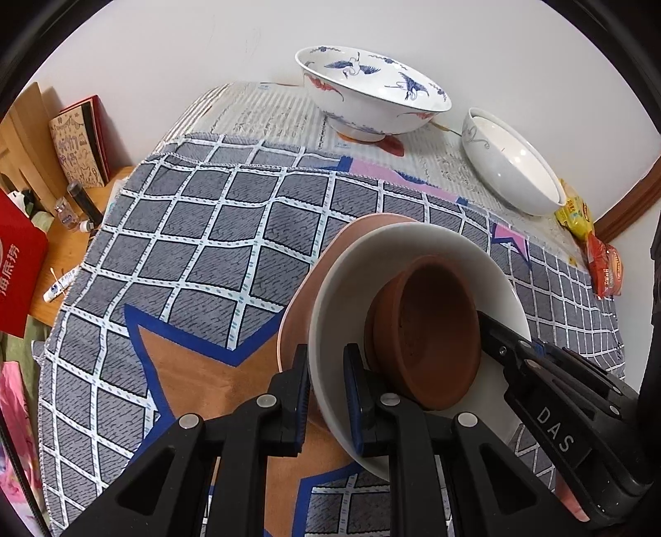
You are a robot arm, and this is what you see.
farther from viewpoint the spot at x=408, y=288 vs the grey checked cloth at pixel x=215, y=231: the grey checked cloth at pixel x=215, y=231
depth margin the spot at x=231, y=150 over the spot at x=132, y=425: 4 inches
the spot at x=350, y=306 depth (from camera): 5 inches
